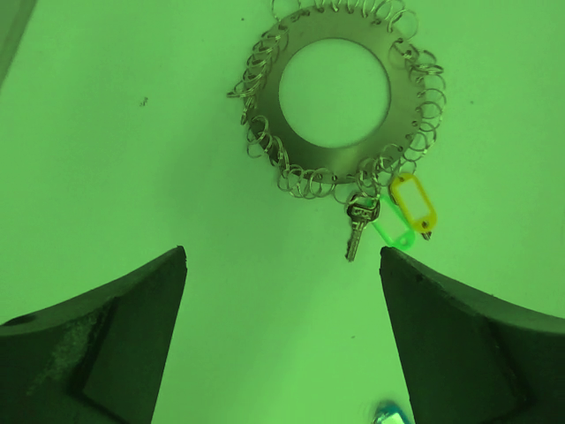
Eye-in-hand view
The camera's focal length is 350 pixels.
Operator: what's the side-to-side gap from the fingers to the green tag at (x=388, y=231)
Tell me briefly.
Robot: Best guess: 3.3 inches right.
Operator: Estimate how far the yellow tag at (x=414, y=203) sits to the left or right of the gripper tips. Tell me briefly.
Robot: Close to 4.1 inches right.
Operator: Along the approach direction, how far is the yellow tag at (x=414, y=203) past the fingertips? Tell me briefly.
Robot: 3.9 inches more.
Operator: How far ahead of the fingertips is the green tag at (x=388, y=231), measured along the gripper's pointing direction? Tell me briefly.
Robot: Roughly 3.2 inches ahead of the tips.
